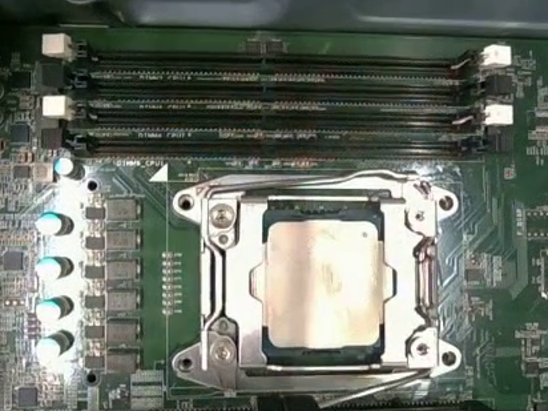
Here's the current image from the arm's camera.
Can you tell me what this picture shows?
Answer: It shows a green computer motherboard seen from above, with a processor held in a metal socket frame and a row of memory slots above it.
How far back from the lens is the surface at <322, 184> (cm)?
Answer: Approximately 18.8cm
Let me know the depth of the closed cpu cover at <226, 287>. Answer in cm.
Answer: Approximately 17.8cm
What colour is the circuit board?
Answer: The circuit board is green.
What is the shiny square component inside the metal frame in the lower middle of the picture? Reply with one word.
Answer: Processor
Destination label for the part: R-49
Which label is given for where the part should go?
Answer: The part should go to R-49.
